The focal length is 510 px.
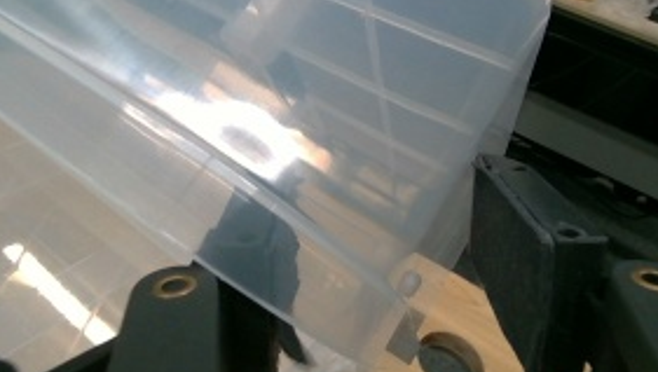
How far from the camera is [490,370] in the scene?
0.365 m

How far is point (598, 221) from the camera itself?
172.9 cm

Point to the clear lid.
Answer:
(200, 54)

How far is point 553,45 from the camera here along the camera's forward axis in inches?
63.36

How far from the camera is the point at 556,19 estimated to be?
0.921 metres

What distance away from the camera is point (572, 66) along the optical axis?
160.7cm

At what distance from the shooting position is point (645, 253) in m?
1.634

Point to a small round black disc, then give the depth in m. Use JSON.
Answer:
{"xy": [450, 361], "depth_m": 0.371}

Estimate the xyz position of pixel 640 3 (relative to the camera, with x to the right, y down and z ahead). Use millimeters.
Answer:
(642, -377, 1006)

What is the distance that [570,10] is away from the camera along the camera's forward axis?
36.20 inches

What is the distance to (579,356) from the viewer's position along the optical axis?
0.078 meters
